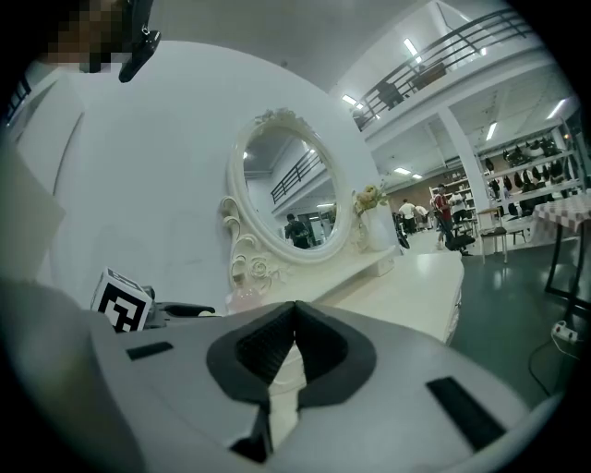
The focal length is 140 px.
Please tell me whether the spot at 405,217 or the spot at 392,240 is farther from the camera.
Farther: the spot at 405,217
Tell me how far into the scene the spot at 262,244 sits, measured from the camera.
0.420 meters from the camera.
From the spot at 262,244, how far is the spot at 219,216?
The distance is about 0.168 meters.
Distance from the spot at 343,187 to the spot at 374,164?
0.595 meters or so.
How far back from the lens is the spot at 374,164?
It's 0.965 meters away.
